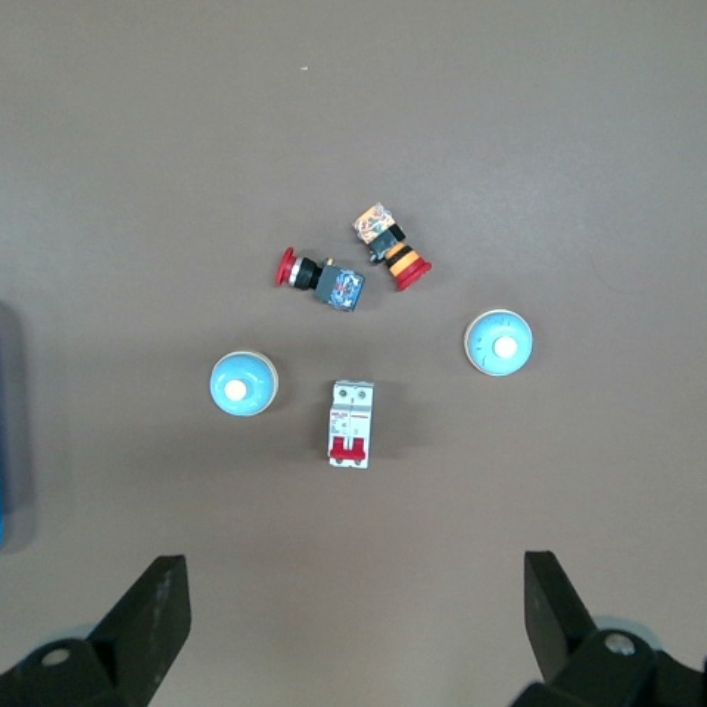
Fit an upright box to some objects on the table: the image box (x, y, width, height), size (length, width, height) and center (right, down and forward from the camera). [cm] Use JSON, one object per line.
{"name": "white circuit breaker", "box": [328, 380, 46, 88], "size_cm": [7.4, 3.7, 6.7], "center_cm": [-0.1, 6.2, 53.4]}
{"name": "blue round cap", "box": [464, 309, 69, 67], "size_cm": [6.0, 5.8, 4.1], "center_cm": [13.5, -1.1, 52.7]}
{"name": "blue round cap", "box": [211, 351, 67, 66], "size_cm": [5.9, 5.7, 4.3], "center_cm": [-10.1, 2.7, 54.8]}

